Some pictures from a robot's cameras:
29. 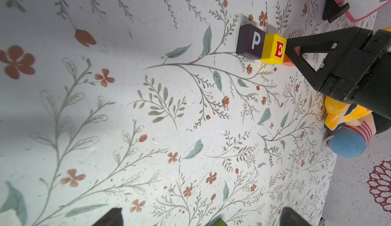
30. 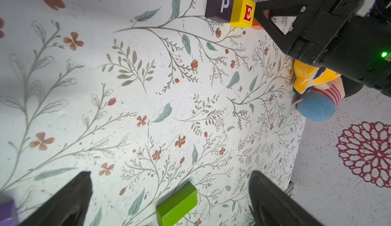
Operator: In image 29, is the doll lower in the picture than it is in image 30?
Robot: yes
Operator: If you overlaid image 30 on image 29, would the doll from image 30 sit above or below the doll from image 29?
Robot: above
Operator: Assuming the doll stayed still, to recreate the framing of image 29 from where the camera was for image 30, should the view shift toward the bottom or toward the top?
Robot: toward the top
